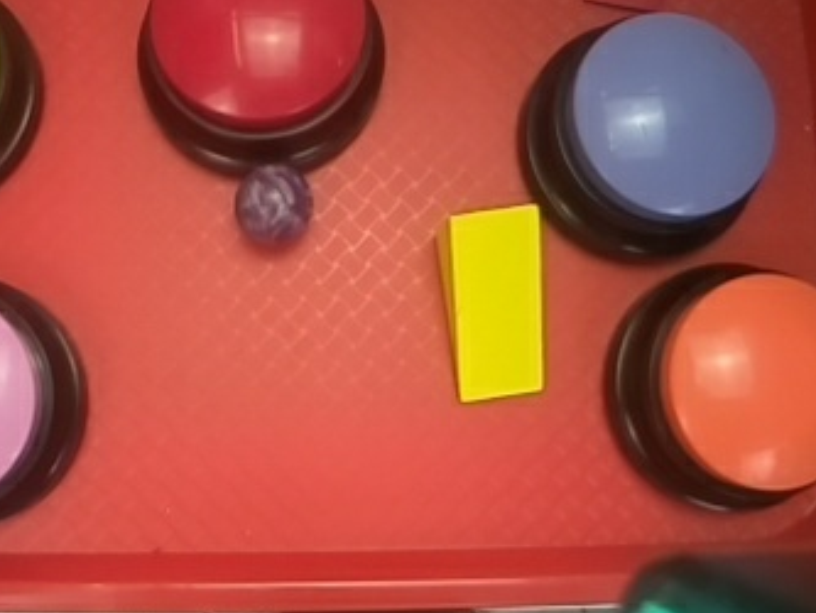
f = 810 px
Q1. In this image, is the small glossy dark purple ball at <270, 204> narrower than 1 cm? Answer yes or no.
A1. no

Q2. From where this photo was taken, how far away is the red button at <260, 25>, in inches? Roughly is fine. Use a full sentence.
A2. The red button at <260, 25> has a depth from the camera of 10 in.

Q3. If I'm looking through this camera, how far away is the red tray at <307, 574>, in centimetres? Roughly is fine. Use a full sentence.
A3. The red tray at <307, 574> appears at a camera distance of 27 cm.

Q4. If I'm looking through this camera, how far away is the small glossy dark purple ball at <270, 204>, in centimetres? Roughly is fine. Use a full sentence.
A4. The camera sees the small glossy dark purple ball at <270, 204> at a depth of 26 cm.

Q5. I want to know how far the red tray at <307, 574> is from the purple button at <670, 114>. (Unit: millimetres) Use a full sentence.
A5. As the crow flies, the red tray at <307, 574> to the purple button at <670, 114> is 190 mm.

